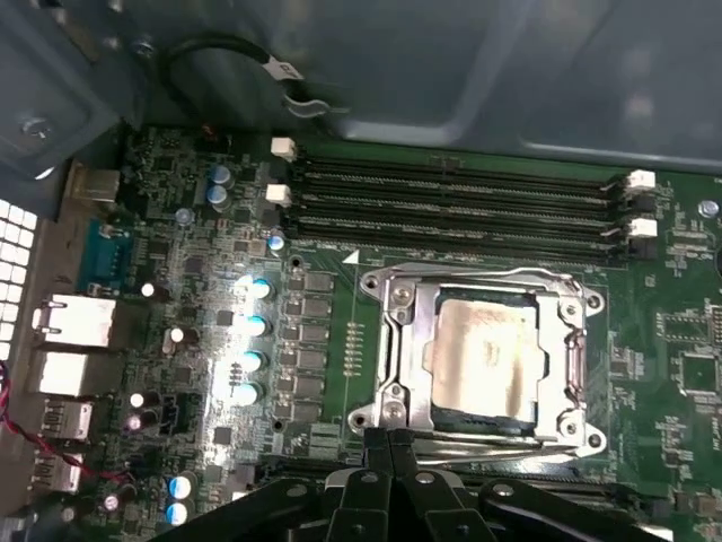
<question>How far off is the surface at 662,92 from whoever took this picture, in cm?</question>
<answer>15.0 centimetres</answer>
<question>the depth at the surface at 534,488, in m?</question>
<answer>0.107 metres</answer>
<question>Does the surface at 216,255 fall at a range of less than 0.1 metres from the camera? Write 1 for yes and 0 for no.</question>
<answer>0</answer>
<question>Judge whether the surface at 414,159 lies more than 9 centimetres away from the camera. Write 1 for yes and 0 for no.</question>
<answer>1</answer>
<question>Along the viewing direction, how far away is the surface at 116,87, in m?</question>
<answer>0.143 metres</answer>
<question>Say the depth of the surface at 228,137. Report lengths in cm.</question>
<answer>19.8 centimetres</answer>
